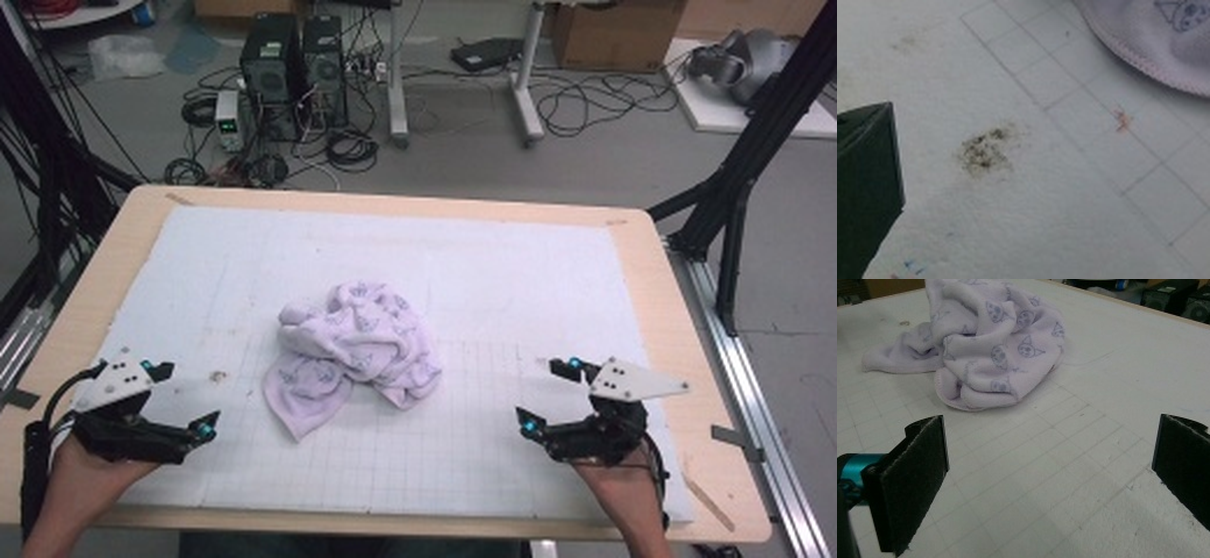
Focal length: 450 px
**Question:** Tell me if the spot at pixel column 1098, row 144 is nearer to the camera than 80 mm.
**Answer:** nope

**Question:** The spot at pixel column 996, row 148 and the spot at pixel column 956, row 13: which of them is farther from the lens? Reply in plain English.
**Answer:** Between the spot at pixel column 996, row 148 and the spot at pixel column 956, row 13, the object deeper in the scene is the spot at pixel column 956, row 13.

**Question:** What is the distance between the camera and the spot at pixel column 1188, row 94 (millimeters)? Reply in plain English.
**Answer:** In this image, the depth of the spot at pixel column 1188, row 94 is roughly 181 mm.

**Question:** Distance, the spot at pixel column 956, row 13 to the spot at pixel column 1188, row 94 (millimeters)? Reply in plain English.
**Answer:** The spot at pixel column 1188, row 94 lies at a distance from the spot at pixel column 956, row 13 of about 117 mm.

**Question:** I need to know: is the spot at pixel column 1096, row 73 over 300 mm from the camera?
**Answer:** nope

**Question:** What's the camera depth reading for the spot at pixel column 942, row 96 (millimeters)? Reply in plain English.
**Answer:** Relative to the camera, the spot at pixel column 942, row 96 sits at a depth of 195 mm.

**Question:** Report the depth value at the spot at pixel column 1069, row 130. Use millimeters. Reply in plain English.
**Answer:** The spot at pixel column 1069, row 130 is at a depth of 178 mm.

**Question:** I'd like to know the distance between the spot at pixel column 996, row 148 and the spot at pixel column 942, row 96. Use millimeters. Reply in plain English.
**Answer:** The vector from the spot at pixel column 996, row 148 to the spot at pixel column 942, row 96 has a length of 36 mm.

